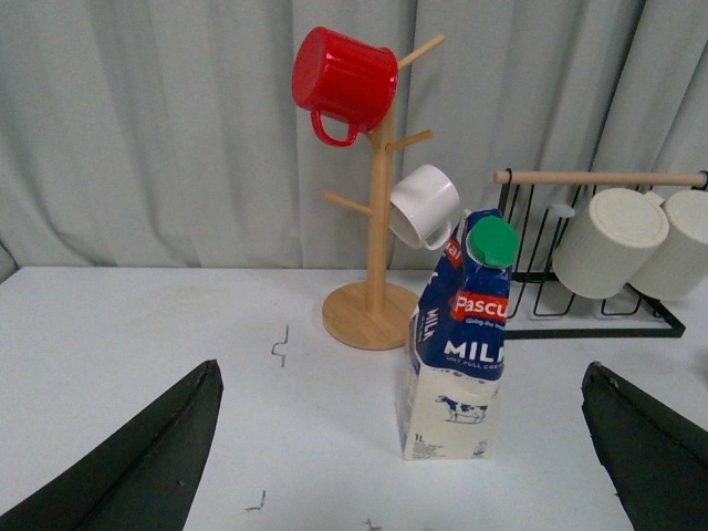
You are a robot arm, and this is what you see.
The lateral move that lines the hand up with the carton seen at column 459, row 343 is 6 centimeters right.
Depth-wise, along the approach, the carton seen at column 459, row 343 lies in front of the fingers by 15 centimeters.
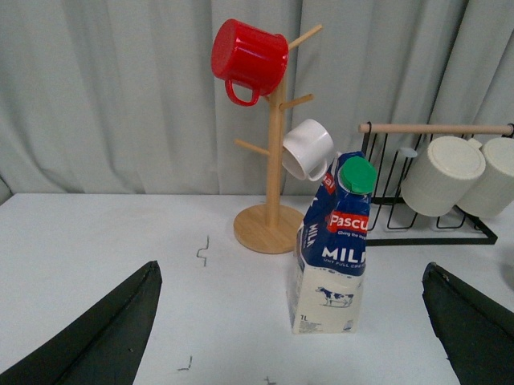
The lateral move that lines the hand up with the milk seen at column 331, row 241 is 6 centimeters right.
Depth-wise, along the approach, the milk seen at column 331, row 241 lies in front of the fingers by 15 centimeters.
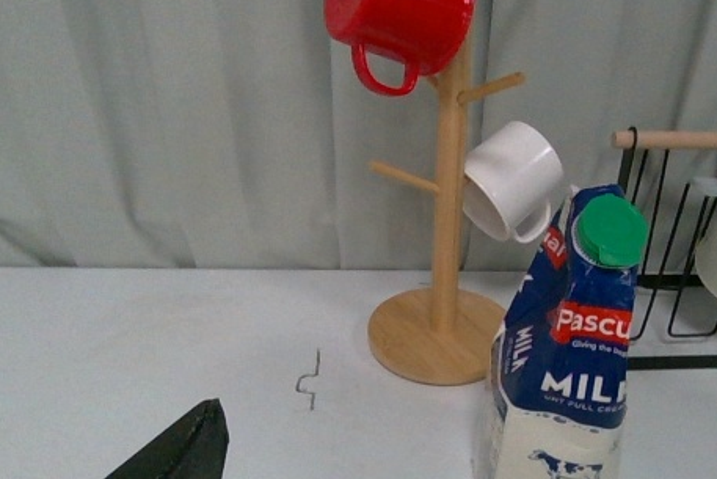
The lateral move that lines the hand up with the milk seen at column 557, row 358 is 6 centimeters right.
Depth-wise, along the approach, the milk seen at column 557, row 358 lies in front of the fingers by 15 centimeters.
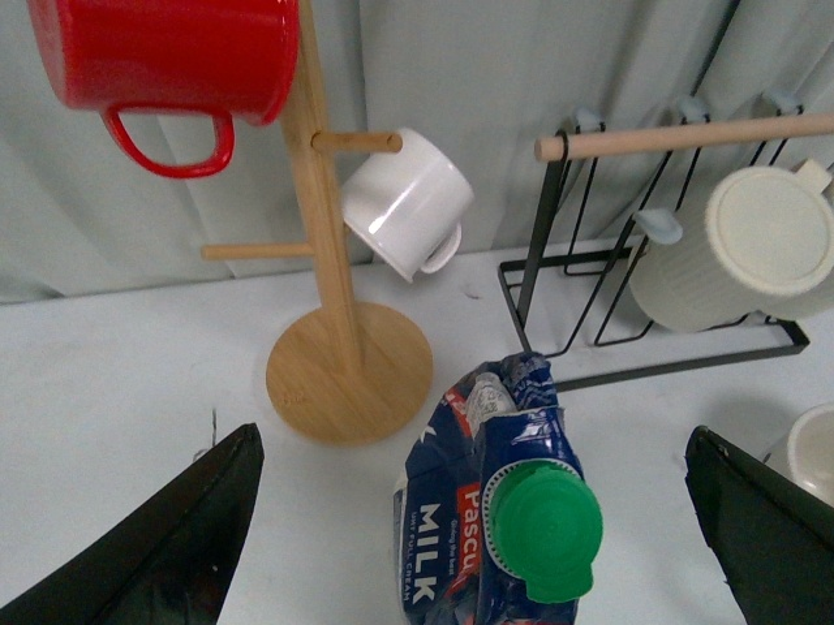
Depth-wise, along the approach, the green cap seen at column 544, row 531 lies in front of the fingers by 1 centimeter.
